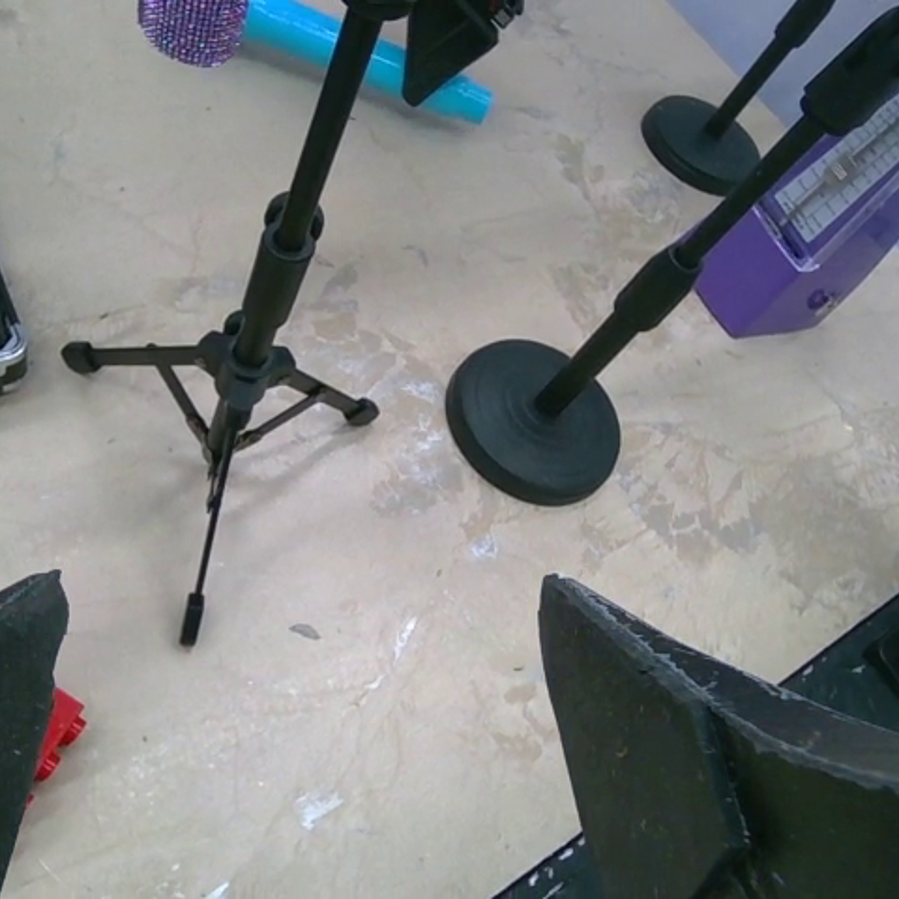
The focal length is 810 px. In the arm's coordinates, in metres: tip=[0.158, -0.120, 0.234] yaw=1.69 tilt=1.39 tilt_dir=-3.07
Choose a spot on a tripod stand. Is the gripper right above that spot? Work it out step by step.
Tripod stand: at (236, 354)
Spot straight below the gripper: (175, 786)
Gap right in the image ≈ -0.001 m
Gap up in the image ≈ 0.148 m
Image right, in the arm's axes = (cos(yaw), sin(yaw)) = (cos(1.69), sin(1.69)) = (-0.119, 0.993)
Image up, in the arm's axes = (-sin(yaw), cos(yaw)) = (-0.993, -0.119)
Move = gap right × image right + gap up × image up = -0.001 × (-0.119, 0.993) + 0.148 × (-0.993, -0.119) = (-0.147, -0.019) m
Target = tip + move = (0.158, -0.120) + (-0.147, -0.019) = (0.011, -0.139) m
Distance to move = √((-0.147)² + (-0.019)²) = 0.148 m
Lined up (within 0.02 m)? 0.148 ≥ 0.02, so no
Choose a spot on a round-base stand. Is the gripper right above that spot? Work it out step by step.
Round-base stand: at (545, 457)
Spot straight below the gripper: (175, 786)
Gap right in the image ≈ 0.189 m
Gap up in the image ≈ 0.181 m
Image right, in the arm's axes = (cos(yaw), sin(yaw)) = (cos(1.69), sin(1.69)) = (-0.119, 0.993)
Image up, in the arm's axes = (-sin(yaw), cos(yaw)) = (-0.993, -0.119)
Move = gap right × image right + gap up × image up = 0.189 × (-0.119, 0.993) + 0.181 × (-0.993, -0.119) = (-0.202, 0.166) m
Target = tip + move = (0.158, -0.120) + (-0.202, 0.166) = (-0.044, 0.046) m
Distance to move = √((-0.202)² + 0.166²) = 0.261 m
Lined up (within 0.02 m)? 0.261 ≥ 0.02, so no
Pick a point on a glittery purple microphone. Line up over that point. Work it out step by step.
Glittery purple microphone: at (186, 38)
Spot straight below the gripper: (175, 786)
Gap right in the image ≈ -0.039 m
Gap up in the image ≈ 0.219 m
Image right, in the arm's axes = (cos(yaw), sin(yaw)) = (cos(1.69), sin(1.69)) = (-0.119, 0.993)
Image up, in the arm's axes = (-sin(yaw), cos(yaw)) = (-0.993, -0.119)
Move = gap right × image right + gap up × image up = -0.039 × (-0.119, 0.993) + 0.219 × (-0.993, -0.119) = (-0.213, -0.065) m
Target = tip + move = (0.158, -0.120) + (-0.213, -0.065) = (-0.055, -0.185) m
Distance to move = √((-0.213)² + (-0.065)²) = 0.223 m
Already lined up (within 0.02 m)? 0.223 ≥ 0.02, so no
